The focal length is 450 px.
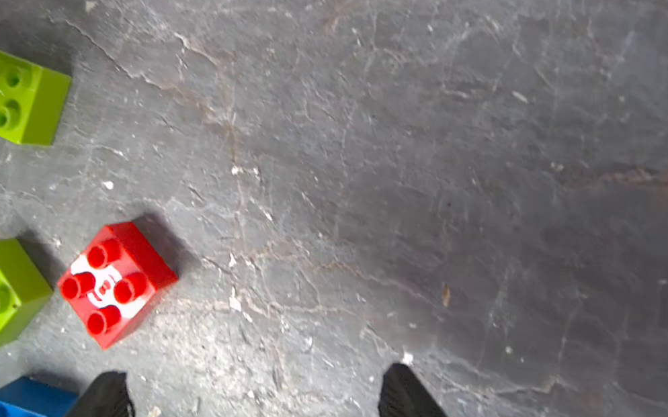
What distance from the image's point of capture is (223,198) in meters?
0.176

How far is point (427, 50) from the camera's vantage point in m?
0.167

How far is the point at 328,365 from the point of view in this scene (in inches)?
6.88

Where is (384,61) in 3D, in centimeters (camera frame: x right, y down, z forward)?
(1.7, -5.1, 16.8)

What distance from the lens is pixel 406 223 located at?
0.559ft

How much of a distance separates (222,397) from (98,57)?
143mm

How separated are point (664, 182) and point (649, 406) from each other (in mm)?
64

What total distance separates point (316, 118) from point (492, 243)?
0.072 m

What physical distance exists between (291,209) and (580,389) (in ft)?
0.350

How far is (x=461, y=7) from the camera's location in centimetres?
16.5

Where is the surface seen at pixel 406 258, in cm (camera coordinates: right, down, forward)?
(2.4, 1.6, 17.1)

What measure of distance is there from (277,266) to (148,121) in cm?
7.8

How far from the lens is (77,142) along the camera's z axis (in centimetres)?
18.1

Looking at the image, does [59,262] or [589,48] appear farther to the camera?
[59,262]

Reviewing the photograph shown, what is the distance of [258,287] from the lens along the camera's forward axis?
17.6 cm

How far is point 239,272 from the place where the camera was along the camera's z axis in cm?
17.6

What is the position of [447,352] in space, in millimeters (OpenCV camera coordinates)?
(37, 45, 171)

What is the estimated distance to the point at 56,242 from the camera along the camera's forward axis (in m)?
0.184

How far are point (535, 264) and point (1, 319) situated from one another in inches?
7.88
